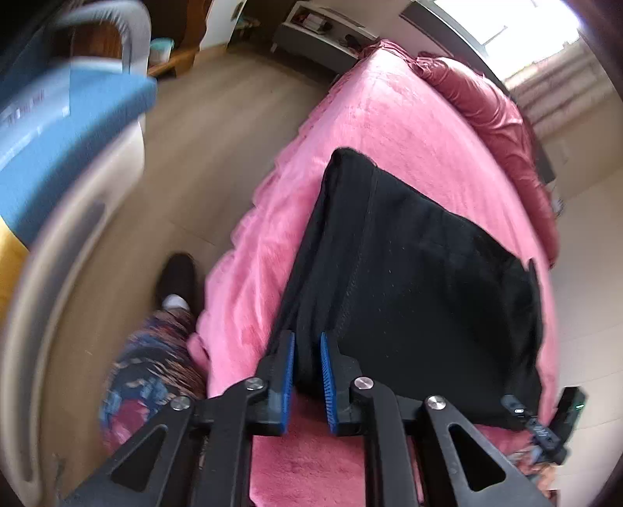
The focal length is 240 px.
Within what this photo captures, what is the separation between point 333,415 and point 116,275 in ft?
2.209

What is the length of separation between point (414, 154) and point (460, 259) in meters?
0.193

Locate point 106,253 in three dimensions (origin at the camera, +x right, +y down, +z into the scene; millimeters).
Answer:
(-550, -51, 488)

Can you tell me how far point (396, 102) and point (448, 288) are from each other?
0.402 meters

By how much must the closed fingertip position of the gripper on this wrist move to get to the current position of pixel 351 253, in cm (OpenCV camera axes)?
(2.9, -4.6, 1.8)

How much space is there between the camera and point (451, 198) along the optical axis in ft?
1.019

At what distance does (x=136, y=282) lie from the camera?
0.519 meters

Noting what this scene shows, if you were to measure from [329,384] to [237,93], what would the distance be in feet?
3.958

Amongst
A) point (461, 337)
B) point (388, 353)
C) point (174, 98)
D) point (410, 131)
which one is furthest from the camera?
point (174, 98)

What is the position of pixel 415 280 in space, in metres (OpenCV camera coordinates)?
(0.091, 0.007, 0.183)

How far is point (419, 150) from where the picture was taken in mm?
320

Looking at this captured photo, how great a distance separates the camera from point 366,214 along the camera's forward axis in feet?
0.538

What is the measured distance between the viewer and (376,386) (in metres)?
0.071

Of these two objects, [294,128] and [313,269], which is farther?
[294,128]

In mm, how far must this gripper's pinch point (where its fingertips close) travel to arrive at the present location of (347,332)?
30

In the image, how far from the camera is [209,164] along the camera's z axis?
0.700 meters

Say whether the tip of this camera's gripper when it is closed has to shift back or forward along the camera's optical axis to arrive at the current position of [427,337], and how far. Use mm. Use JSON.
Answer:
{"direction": "forward", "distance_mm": 42}

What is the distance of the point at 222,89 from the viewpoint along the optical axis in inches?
32.35

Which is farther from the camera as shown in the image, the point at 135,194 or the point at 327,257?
the point at 135,194

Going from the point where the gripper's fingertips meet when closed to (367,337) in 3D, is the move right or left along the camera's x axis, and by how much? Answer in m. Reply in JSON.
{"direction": "right", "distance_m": 0.041}

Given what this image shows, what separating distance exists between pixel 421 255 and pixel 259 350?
0.156m

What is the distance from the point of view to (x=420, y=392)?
0.507 feet

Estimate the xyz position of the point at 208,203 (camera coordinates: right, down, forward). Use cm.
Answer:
(-29.9, -20.9, 66.7)

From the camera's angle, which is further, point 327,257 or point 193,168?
point 193,168

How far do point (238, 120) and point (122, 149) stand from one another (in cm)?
61.4

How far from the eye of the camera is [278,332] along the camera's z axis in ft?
0.407

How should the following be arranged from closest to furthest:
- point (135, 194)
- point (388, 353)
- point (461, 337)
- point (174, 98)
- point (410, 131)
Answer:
point (388, 353) < point (461, 337) < point (410, 131) < point (135, 194) < point (174, 98)
